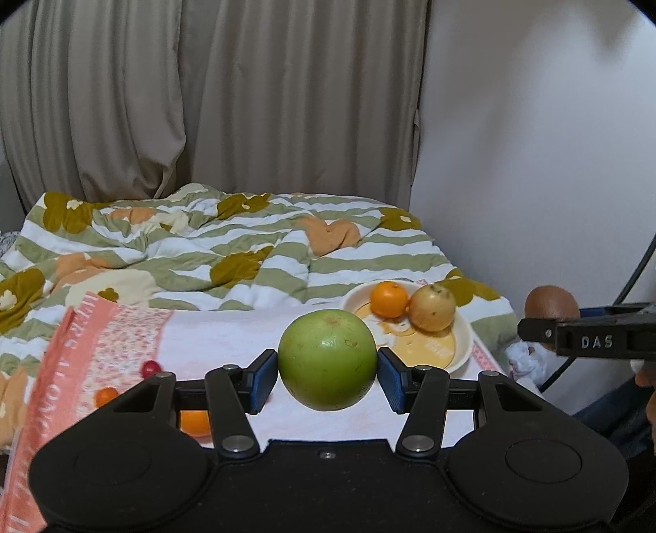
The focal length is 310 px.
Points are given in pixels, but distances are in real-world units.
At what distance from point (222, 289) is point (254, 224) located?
0.371 m

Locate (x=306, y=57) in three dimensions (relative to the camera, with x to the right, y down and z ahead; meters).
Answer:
(-0.093, -0.998, 1.061)

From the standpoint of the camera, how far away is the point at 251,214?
45.64 inches

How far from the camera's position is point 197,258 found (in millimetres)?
854

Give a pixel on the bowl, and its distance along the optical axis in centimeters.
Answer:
(462, 335), 42.5 centimeters

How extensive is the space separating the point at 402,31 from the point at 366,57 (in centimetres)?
23.8

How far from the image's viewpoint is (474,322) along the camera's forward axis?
0.645 metres

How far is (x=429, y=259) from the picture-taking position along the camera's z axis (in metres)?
0.976

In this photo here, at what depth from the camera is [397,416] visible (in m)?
0.334

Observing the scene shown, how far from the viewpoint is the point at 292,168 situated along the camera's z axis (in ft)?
4.656

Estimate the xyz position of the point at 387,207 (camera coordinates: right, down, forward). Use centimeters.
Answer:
(26.7, -35.4, 133.0)

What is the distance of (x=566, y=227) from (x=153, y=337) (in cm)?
98.5

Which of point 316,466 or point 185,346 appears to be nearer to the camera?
point 316,466

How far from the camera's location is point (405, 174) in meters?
1.433

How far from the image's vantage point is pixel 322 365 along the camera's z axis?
0.423 ft

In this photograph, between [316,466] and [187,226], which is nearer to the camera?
[316,466]

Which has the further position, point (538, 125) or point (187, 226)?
point (187, 226)

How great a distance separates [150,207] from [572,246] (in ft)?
4.880
